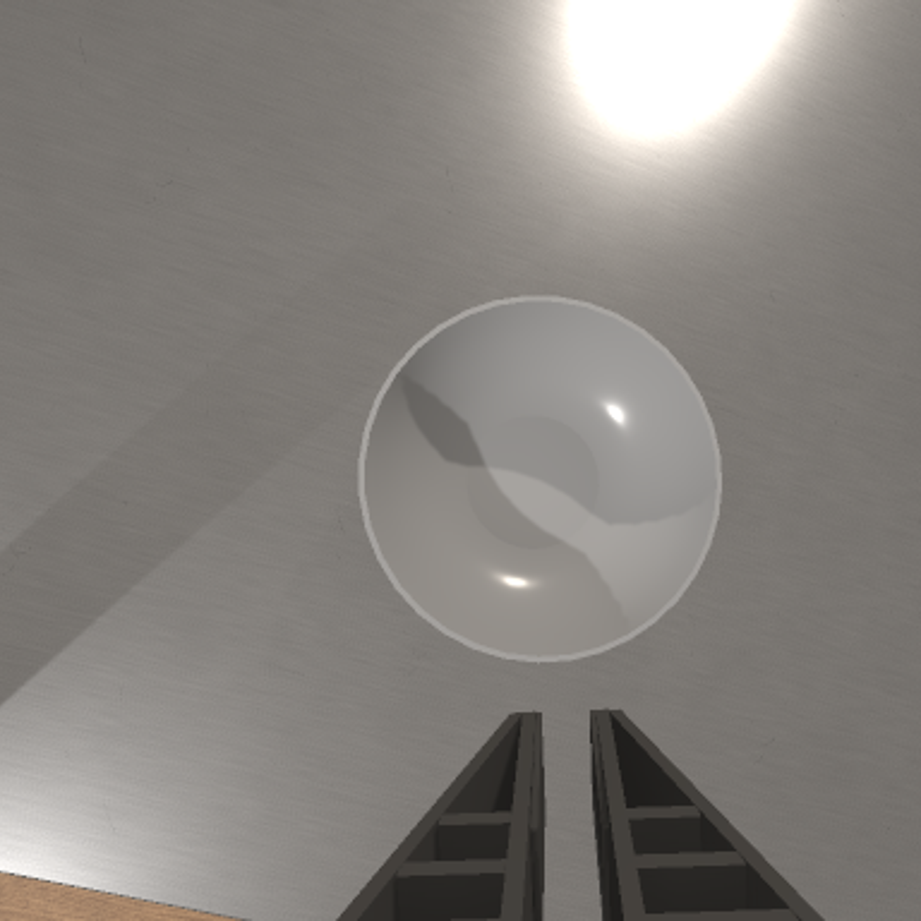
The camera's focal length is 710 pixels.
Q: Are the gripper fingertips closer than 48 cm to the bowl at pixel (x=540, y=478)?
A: Yes.
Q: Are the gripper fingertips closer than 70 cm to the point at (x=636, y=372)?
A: Yes.
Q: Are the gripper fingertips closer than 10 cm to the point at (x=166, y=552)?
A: No.
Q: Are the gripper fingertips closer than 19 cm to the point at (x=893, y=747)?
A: No.
